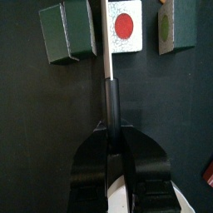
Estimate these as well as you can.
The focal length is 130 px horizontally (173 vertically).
### How far is pixel <61, 80> away from pixel <179, 102> (centimeters)? Number only.
13.0

### Okay, pixel <164, 170> versus pixel <85, 73>: which one's closer to the camera?
pixel <164, 170>

### Checking: how far is pixel <156, 176> from my camera right now (centimeters)? Number only.
7.2

### Give me the depth of pixel <179, 102>. Answer in centimeters. Number only.
14.3

### how far pixel <207, 98> from pixel <85, 73>
Answer in centimeters. Number only.
13.4

